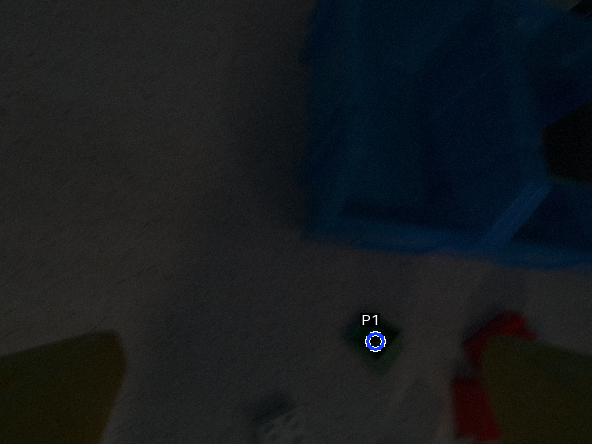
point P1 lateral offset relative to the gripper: Right by 60 mm
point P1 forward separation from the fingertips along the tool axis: 149 mm
